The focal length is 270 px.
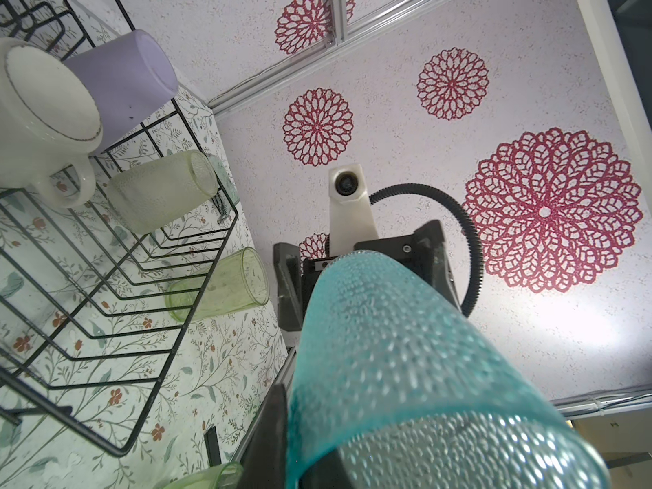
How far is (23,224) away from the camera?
232 millimetres

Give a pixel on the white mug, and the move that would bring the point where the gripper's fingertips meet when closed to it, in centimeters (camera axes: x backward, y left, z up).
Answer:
[12,114], offset (-6.9, 20.3, 13.4)

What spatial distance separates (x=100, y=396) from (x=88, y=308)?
87 millimetres

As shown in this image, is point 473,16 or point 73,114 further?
point 473,16

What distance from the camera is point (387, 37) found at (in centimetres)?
75.6

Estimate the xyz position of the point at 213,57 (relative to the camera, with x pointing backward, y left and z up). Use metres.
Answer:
(-0.653, 0.283, 0.438)

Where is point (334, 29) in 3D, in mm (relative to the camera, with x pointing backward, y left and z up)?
(-704, -19, 516)

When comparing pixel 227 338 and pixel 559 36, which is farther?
pixel 559 36

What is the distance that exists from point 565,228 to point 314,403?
0.895m

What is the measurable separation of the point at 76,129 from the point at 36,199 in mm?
113

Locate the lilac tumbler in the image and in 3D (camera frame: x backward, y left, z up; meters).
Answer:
(126, 84), at (-0.249, 0.198, 0.148)

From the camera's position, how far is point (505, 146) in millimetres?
746

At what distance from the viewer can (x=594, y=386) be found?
30.15 inches

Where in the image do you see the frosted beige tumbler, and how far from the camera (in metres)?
(160,190), 0.303 metres

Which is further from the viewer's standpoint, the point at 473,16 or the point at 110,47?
the point at 473,16

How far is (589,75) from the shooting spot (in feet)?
2.348

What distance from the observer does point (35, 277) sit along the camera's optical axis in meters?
0.230

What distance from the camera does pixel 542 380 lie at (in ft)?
2.562

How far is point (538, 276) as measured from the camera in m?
0.760

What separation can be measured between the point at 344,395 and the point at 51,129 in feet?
0.866
